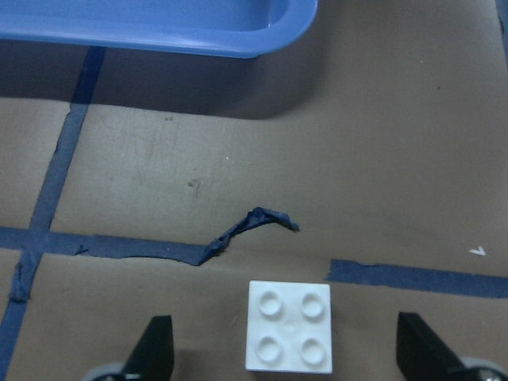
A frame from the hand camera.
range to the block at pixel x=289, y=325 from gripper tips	0.021 metres
